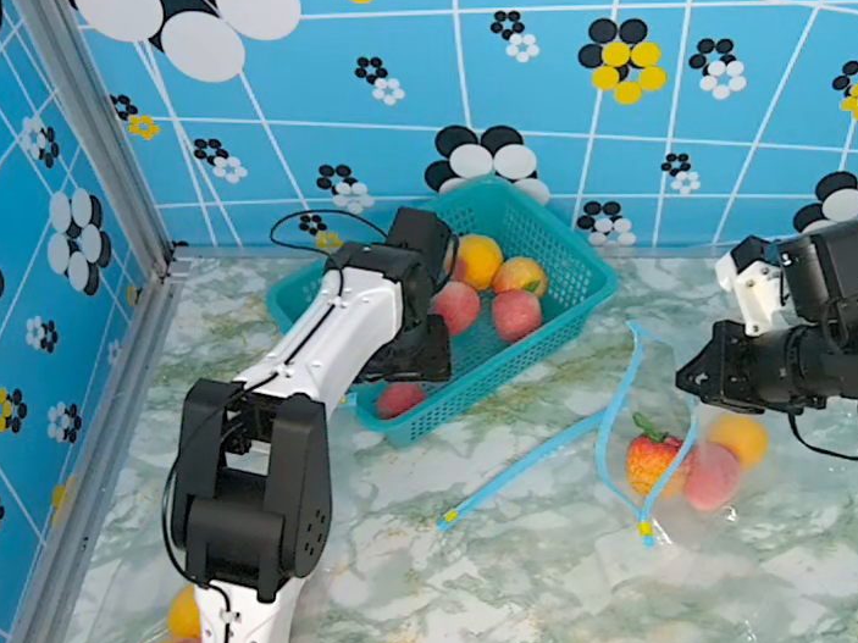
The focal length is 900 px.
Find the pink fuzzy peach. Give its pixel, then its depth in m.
(715, 476), 0.879 m
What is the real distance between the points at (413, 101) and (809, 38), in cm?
47.1
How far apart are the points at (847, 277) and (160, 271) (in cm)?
95.8
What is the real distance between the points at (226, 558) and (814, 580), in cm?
60.8
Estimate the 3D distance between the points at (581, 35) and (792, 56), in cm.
24.8
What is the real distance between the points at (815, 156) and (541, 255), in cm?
37.5
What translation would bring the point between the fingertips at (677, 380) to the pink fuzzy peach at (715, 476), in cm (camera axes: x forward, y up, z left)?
5.8, -9.7, -4.6
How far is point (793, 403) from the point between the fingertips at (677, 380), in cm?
13.5
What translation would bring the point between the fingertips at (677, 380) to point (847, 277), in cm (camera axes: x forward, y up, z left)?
-18.9, 8.2, -8.9
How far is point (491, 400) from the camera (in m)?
1.08
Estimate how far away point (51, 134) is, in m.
1.02
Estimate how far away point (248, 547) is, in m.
0.59
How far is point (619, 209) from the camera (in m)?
1.23
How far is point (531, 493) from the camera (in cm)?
99.7
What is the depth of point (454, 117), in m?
1.11
